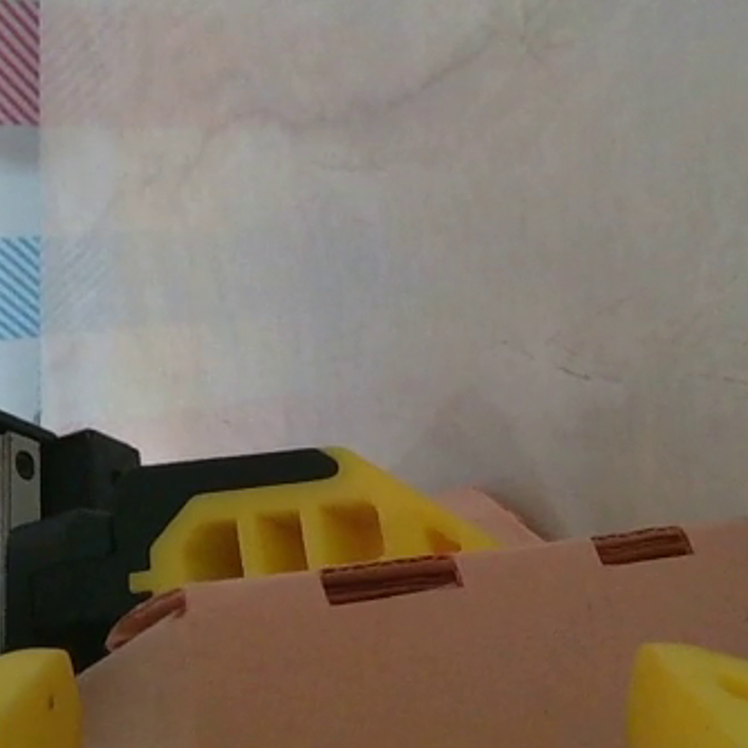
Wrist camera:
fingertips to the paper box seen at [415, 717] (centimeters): 1.9
